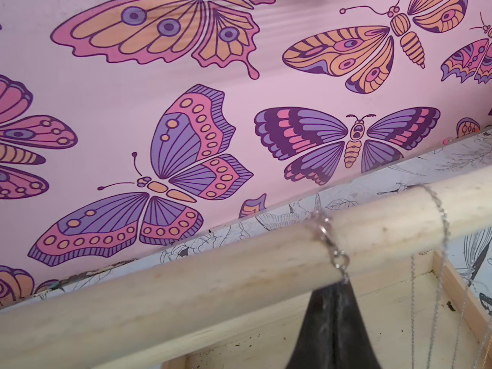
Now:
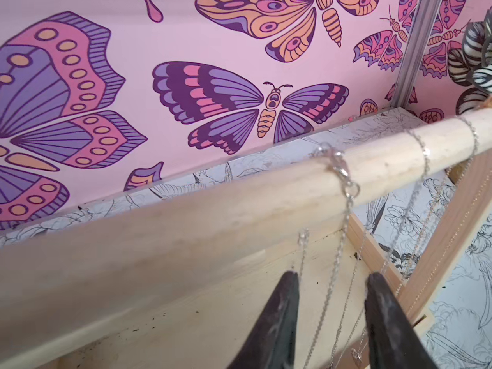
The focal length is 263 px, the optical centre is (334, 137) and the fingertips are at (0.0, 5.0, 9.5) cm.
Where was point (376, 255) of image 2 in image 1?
[474, 311]
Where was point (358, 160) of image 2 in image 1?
[349, 225]
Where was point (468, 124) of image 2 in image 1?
out of view
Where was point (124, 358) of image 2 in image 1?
[227, 368]
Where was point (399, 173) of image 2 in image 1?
[402, 239]
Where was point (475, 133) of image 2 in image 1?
out of view
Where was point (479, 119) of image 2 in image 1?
out of view
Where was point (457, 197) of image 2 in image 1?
out of view
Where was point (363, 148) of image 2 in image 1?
[358, 210]
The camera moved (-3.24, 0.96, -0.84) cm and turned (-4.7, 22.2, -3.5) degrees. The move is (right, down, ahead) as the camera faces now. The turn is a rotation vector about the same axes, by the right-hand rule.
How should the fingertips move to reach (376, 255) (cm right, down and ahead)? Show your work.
Match in image 1: (474, 311)
Lens distortion: small
With the camera's turn undone = (474, 311) rotated by (4.7, -22.2, 3.5) degrees = (349, 270)
Disparity in x = 349 - 376 = -27 px
Pixels from centre = 349 - 334 = 15 px
Depth = (focal length * move right - pixels from centre * move ahead) / disparity = (263 * (-3.24) - 15 * (-0.84)) / (-27) = (-852.12 - (-12.6)) / (-27) = -839.52 / (-27) = 31.1 cm
Right of the camera ~ 5.0 cm
Down from the camera ~ 13.0 cm
Offset = (right, down, depth) - fingertips = (5.0, 13.0, 31.1) - (0.0, 5.0, 9.5) = (5.0, 8.0, 21.6) cm
Would closing now pinch that exact spot? no
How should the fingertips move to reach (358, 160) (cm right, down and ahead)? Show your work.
Match in image 1: (349, 225)
Lens distortion: small
With the camera's turn undone = (349, 225) rotated by (4.7, -22.2, 3.5) degrees = (240, 203)
Disparity in x = 240 - 358 = -118 px
Pixels from centre = 240 - 334 = -94 px
Depth = (focal length * move right - pixels from centre * move ahead) / disparity = (263 * (-3.24) - (-94) * (-0.84)) / (-118) = (-852.12 - 78.96) / (-118) = -931.08 / (-118) = 7.9 cm
Right of the camera = (x - centre x) * depth / focal length = (358 - 334) * 7.9 / 263 = 0.7 cm
Down from the camera = (y - centre y) * depth / focal length = (160 - 137) * 7.9 / 263 = 0.7 cm
Offset = (right, down, depth) - fingertips = (0.7, 0.7, 7.9) - (0.0, 5.0, 9.5) = (0.7, -4.3, -1.6) cm
Would closing now pinch that exact spot? no
